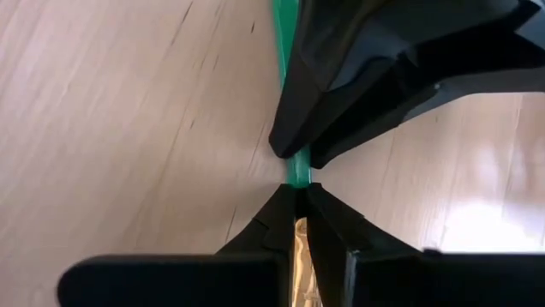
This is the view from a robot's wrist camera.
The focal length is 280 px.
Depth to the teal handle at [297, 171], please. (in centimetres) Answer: 10.6 cm
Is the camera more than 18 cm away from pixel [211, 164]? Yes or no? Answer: no
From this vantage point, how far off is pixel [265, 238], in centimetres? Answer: 6.4 cm
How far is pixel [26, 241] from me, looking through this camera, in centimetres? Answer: 7.5 cm
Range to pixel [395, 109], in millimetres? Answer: 93 mm
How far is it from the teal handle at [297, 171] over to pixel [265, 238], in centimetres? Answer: 4.6 cm
